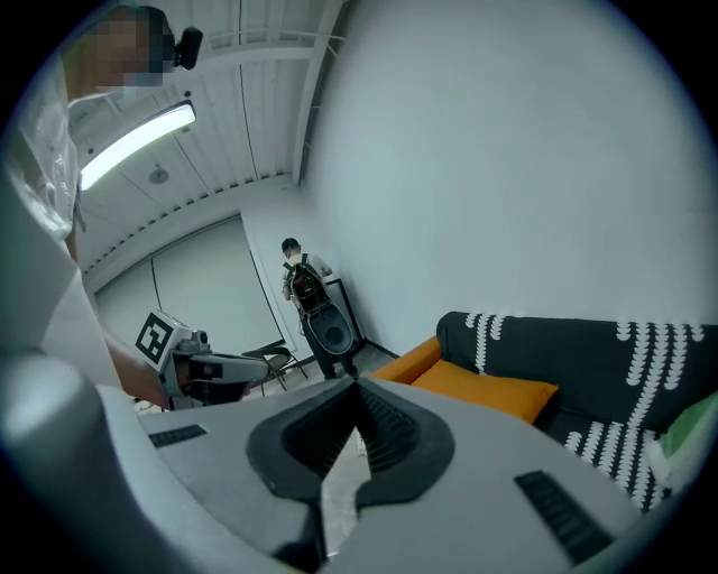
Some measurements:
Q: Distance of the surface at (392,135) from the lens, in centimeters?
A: 72.3 cm.
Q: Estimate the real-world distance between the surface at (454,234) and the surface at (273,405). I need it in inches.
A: 32.1 in.
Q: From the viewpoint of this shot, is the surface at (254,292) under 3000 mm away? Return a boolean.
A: True
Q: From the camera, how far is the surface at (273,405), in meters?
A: 0.065 m.
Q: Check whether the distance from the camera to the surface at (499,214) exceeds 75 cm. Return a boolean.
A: False
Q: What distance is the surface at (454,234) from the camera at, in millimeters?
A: 671 mm.
